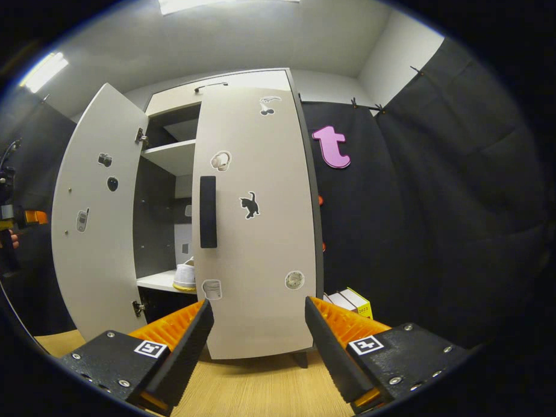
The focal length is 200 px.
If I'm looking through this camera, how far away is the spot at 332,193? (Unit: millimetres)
I'd estimate 950mm.
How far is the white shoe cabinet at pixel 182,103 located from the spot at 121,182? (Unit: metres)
They're about 0.369m apart.
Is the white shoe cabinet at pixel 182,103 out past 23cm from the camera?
yes
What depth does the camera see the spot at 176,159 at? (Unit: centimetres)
It's about 59.4cm away.
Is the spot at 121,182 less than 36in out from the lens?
yes
